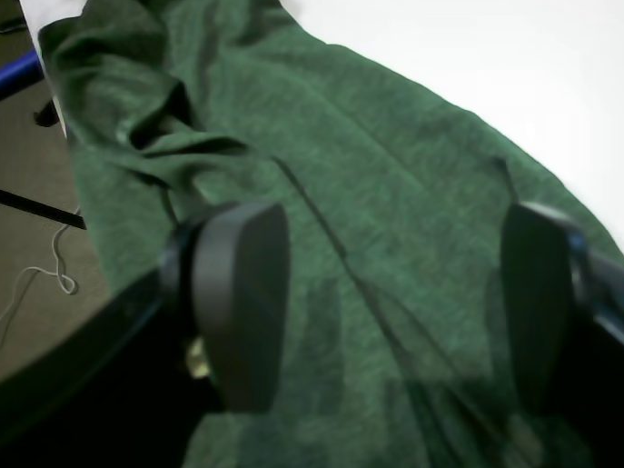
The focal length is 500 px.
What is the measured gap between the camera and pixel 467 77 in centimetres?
19.8

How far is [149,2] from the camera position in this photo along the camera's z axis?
1.014 ft

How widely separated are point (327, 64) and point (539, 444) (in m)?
0.180

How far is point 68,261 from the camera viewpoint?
1513 mm

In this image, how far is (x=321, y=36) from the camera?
245 millimetres

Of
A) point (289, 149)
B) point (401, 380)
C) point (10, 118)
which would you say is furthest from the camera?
point (10, 118)

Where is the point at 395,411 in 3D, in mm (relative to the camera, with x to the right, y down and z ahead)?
(28, 60, 162)

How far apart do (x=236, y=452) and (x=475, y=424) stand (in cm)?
8.2

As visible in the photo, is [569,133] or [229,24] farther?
[229,24]

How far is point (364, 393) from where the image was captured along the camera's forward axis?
17.2 cm

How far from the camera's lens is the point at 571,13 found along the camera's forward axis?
0.181 meters

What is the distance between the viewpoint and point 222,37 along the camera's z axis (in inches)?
10.78

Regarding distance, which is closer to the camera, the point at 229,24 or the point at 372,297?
the point at 372,297

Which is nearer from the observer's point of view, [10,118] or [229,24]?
[229,24]

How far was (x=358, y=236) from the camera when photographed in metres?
0.197

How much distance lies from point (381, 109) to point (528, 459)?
5.73 inches

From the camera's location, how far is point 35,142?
1.747 metres

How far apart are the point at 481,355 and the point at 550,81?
0.108 metres

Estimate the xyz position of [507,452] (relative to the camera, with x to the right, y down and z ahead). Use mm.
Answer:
(62, 70, 147)

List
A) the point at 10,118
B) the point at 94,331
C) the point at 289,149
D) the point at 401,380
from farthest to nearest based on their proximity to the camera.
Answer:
1. the point at 10,118
2. the point at 289,149
3. the point at 401,380
4. the point at 94,331

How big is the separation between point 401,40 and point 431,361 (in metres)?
0.141

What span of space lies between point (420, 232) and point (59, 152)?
1688 millimetres

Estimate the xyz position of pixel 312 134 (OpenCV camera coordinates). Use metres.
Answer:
(0.002, -0.043, 0.224)
